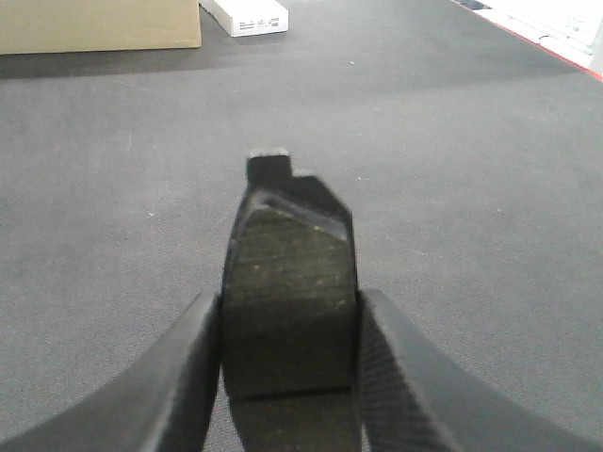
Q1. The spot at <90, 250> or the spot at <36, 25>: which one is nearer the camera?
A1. spot at <90, 250>

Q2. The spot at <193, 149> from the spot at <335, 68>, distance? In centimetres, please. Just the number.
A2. 39.9

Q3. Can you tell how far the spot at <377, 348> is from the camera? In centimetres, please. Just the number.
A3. 9.7

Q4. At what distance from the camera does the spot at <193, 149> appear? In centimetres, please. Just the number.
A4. 67.9

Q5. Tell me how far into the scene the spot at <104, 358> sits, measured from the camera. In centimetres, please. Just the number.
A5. 40.7

